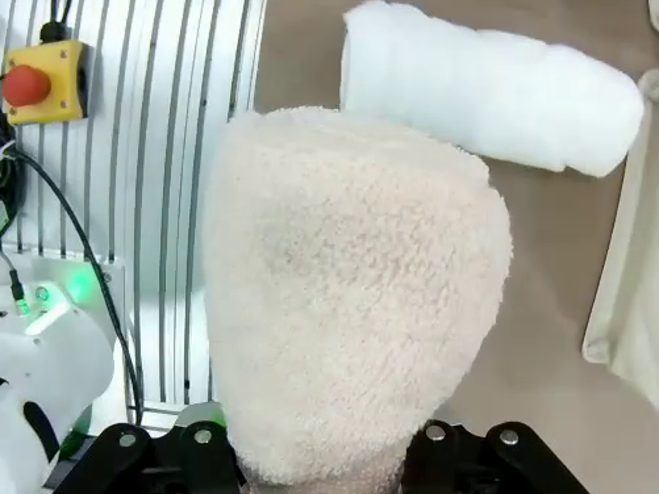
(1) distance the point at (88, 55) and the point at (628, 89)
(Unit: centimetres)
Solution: About 48.8 centimetres apart.
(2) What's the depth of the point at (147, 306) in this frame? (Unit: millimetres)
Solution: It's 498 millimetres away.
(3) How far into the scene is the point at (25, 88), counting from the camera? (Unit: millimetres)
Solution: Approximately 335 millimetres.
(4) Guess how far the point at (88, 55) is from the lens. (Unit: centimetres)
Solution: 42.3 centimetres from the camera.
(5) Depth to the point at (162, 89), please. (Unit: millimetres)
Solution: Close to 442 millimetres.
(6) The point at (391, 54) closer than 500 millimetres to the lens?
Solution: Yep.
